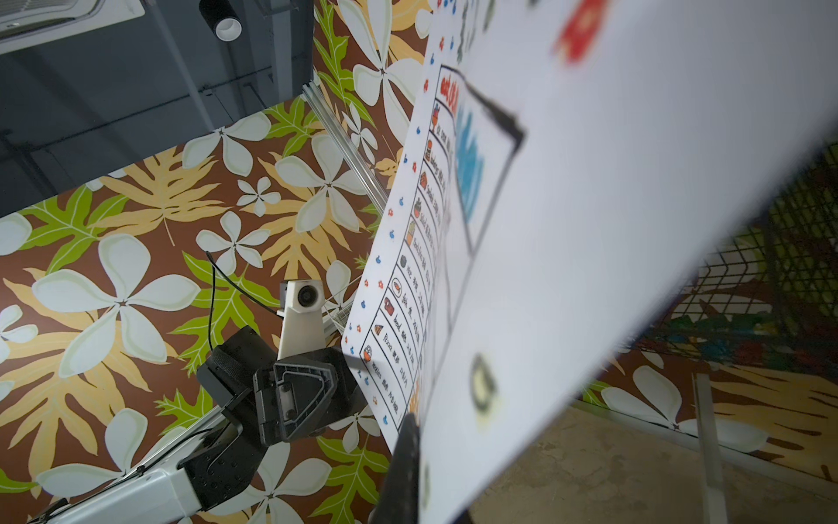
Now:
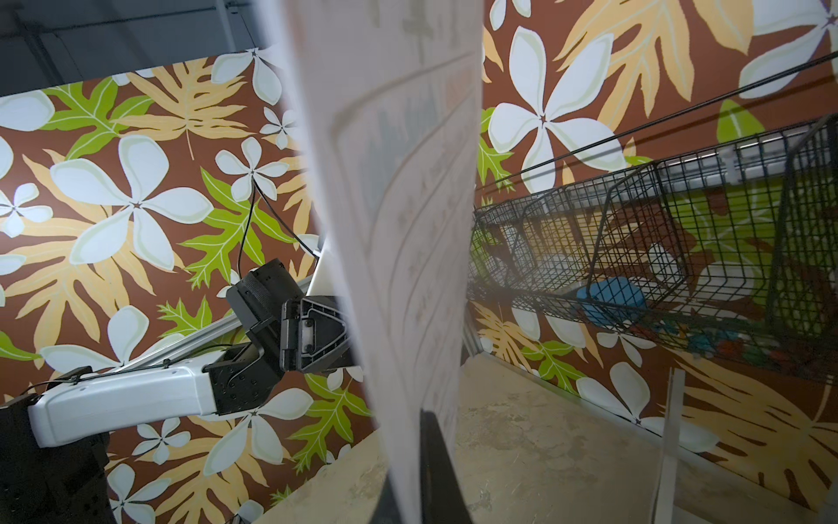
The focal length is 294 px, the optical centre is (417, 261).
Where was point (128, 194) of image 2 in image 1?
[113, 294]
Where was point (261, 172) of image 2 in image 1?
[243, 243]
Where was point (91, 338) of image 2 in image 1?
[89, 452]
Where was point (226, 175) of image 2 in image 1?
[209, 254]
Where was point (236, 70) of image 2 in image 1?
[206, 151]
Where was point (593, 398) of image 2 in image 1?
[622, 408]
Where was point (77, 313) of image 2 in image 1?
[71, 428]
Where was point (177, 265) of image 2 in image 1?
[170, 355]
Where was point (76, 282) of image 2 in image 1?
[68, 396]
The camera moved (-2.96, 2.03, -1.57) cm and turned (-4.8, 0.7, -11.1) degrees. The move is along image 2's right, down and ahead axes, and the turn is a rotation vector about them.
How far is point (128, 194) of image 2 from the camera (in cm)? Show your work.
Same point in image 1: (113, 294)
Lens distortion: small
Corrected for the turn = (113, 294) rotated by (4.8, -0.7, 11.1) degrees = (106, 209)
Shift in x = 106 - 128 = -22 px
Pixels from centre = 106 - 417 = -311 px
Depth = (focal length * move right - pixels from centre * move ahead) / shift = (294 * (-2.96) - (-311) * (-1.57)) / (-22) = (-870.24 - 488.27) / (-22) = -1358.51 / (-22) = 61.8 cm
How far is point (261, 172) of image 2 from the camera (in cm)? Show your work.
Same point in image 1: (243, 243)
Lens distortion: small
Corrected for the turn = (243, 243) rotated by (4.8, -0.7, 11.1) degrees = (245, 184)
Shift in x = 245 - 261 = -16 px
Pixels from centre = 245 - 417 = -172 px
Depth = (focal length * move right - pixels from centre * move ahead) / shift = (294 * (-2.96) - (-172) * (-1.57)) / (-16) = (-870.24 - 270.04) / (-16) = -1140.28 / (-16) = 71.3 cm
